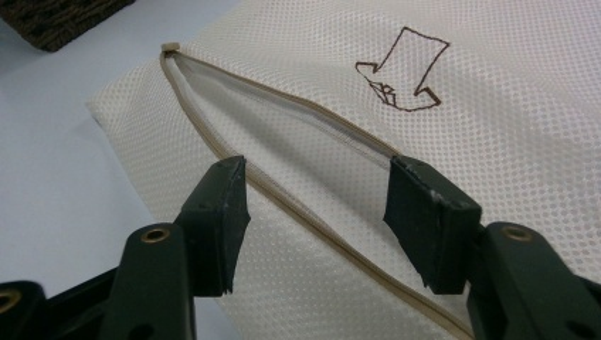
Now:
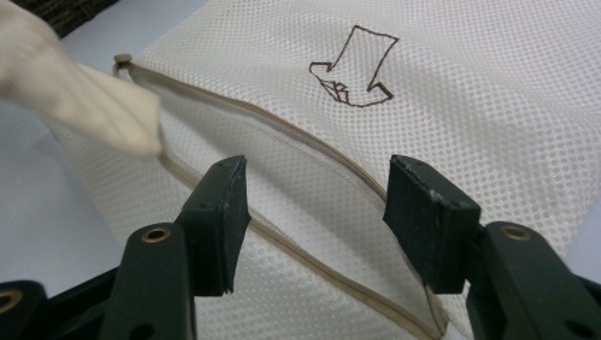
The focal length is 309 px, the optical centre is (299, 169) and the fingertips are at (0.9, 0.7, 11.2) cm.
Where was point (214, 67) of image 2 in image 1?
[260, 60]
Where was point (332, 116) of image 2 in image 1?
[381, 118]
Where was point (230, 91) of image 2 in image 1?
[278, 84]
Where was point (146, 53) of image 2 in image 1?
[192, 42]
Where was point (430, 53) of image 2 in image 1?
[482, 60]
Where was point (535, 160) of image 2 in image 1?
[590, 178]
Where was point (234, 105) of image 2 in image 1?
[283, 98]
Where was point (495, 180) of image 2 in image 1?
[545, 194]
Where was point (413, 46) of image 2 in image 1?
[464, 52]
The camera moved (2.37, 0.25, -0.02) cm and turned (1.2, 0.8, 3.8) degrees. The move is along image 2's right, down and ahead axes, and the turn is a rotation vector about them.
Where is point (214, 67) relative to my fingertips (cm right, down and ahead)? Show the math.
In image 1: (260, 60)
Lens distortion: small
Corrected for the turn = (260, 60) rotated by (-1.2, -0.8, -3.8) degrees = (249, 70)
Disparity in x = 249 − 214 = 35 px
Pixels from centre = 249 − 299 = -50 px
Depth = (focal length × move right − pixels from centre × move ahead) ÷ disparity = (309 × 2.37 − (-50) × (-0.02)) ÷ 35 = (732.33 − 1) ÷ 35 = 731.33 ÷ 35 = 20.9 cm
Right of the camera = (x − centre x) × depth ÷ focal length = (214 − 299) × 20.9 ÷ 309 = -5.7 cm
Down from the camera = (y − centre y) × depth ÷ focal length = (67 − 169) × 20.9 ÷ 309 = -6.9 cm
From the fingertips = (right, down, depth) − fingertips = (-5.7, -6.9, 20.9) − (0.9, 0.7, 11.2) = (-6.6, -7.6, 9.7) cm
Would closing now pinch that exact spot? no
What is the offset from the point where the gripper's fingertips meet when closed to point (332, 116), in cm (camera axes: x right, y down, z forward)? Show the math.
In image 1: (381, 118)
Lens distortion: small
Corrected for the turn = (381, 118) rotated by (-1.2, -0.8, -3.8) degrees = (373, 120)
Disparity in x = 373 − 332 = 41 px
Pixels from centre = 373 − 299 = 74 px
Depth = (focal length × move right − pixels from centre × move ahead) ÷ disparity = (309 × 2.37 − 74 × (-0.02)) ÷ 41 = (732.33 − (-1.48)) ÷ 41 = 733.81 ÷ 41 = 17.9 cm
Right of the camera = (x − centre x) × depth ÷ focal length = (332 − 299) × 17.9 ÷ 309 = 1.9 cm
Down from the camera = (y − centre y) × depth ÷ focal length = (116 − 169) × 17.9 ÷ 309 = -3.1 cm
From the fingertips = (right, down, depth) − fingertips = (1.9, -3.1, 17.9) − (0.9, 0.7, 11.2) = (1.0, -3.8, 6.7) cm
Would closing now pinch that exact spot? no
